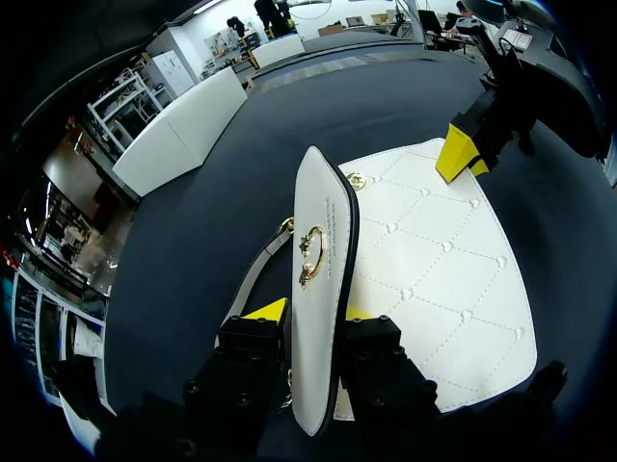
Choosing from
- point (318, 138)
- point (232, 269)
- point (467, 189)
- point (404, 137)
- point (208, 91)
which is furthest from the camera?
point (208, 91)

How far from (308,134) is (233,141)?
19.6cm

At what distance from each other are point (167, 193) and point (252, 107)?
34.9cm

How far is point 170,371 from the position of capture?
16.8cm

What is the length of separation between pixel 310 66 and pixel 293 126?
1.824ft

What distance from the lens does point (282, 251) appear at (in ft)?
0.695

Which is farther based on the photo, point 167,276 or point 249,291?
point 167,276

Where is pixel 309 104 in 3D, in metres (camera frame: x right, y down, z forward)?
(0.004, -0.281, 0.396)

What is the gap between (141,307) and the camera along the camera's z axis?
0.240 metres

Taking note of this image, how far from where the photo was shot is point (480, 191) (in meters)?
0.111

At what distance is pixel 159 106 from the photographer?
2537 mm

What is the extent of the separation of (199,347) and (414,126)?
41.9 centimetres

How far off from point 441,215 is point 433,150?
0.067m

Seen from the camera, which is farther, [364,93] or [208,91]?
[208,91]

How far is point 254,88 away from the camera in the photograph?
68.1cm

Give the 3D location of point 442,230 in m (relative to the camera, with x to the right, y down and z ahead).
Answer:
(0.097, 0.001, 0.125)

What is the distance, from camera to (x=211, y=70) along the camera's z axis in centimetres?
378.7

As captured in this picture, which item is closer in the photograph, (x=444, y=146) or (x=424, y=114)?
(x=444, y=146)

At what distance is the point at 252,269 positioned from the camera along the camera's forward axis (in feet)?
0.663

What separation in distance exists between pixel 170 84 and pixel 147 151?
452.3cm

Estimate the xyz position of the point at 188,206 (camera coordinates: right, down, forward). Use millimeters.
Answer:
(-220, -43, 329)

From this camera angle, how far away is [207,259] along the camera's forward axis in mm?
242

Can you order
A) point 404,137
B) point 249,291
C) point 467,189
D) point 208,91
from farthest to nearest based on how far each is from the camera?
point 208,91 > point 404,137 > point 249,291 > point 467,189
